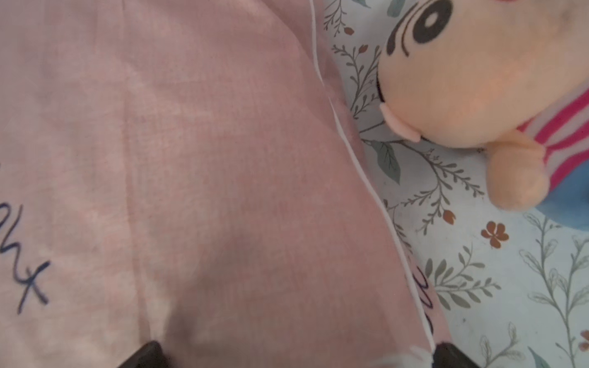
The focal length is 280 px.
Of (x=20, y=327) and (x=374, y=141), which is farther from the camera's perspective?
(x=374, y=141)

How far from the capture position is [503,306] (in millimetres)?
184

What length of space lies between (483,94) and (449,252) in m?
0.109

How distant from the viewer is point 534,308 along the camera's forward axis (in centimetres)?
17.8

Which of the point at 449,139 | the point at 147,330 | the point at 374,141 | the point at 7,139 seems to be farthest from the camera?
the point at 374,141

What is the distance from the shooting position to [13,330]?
112 mm

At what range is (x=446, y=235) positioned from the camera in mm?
205

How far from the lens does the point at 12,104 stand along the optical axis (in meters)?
0.137

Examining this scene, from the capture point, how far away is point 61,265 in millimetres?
113

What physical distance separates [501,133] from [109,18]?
211mm

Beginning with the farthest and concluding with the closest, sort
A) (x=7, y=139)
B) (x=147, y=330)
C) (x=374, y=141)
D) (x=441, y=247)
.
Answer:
1. (x=374, y=141)
2. (x=441, y=247)
3. (x=7, y=139)
4. (x=147, y=330)

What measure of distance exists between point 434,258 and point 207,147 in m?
0.179

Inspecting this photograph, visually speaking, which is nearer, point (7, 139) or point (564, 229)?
point (7, 139)

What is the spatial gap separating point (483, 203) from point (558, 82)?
0.090 metres

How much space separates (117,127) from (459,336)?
0.782 feet

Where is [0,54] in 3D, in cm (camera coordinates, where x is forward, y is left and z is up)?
(14.9, 15.0, 6.1)

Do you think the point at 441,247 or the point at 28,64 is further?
the point at 441,247

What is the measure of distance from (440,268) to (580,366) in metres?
0.094

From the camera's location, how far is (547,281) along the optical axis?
0.179m

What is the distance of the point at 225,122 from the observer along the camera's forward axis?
120 millimetres

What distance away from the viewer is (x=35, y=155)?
127 mm

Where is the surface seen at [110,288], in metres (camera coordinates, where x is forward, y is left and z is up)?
(0.109, 0.072, -0.039)

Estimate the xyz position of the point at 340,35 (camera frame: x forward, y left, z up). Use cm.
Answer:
(26.7, -4.3, 12.7)
